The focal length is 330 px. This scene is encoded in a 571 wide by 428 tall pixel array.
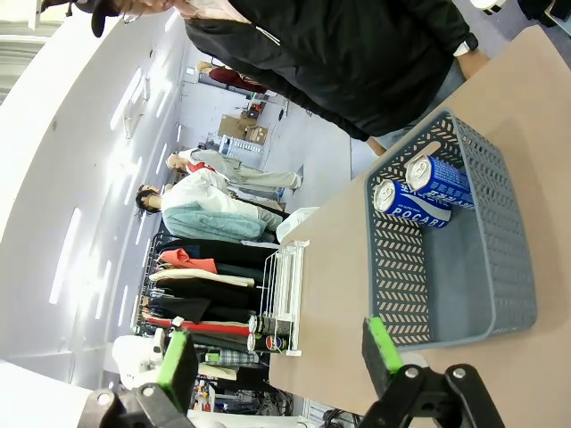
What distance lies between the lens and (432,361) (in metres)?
0.466

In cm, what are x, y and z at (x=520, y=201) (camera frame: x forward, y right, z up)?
(36.8, 33.5, 3.2)

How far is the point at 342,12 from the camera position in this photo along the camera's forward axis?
537 millimetres

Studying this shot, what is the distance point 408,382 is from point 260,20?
2.140 ft

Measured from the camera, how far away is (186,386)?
112 millimetres

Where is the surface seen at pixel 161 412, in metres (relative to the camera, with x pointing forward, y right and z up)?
(0.079, -0.034, -0.054)

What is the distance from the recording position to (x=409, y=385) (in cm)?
8.5

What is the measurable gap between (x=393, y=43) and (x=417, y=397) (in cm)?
67.0

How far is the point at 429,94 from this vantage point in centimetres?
66.5

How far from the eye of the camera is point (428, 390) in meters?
0.084

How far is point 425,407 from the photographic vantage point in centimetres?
8.5

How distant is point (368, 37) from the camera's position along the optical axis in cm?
56.5

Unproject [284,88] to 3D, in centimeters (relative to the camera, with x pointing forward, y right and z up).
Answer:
(74.5, 0.8, 32.9)

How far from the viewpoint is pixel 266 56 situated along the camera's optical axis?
0.621 m
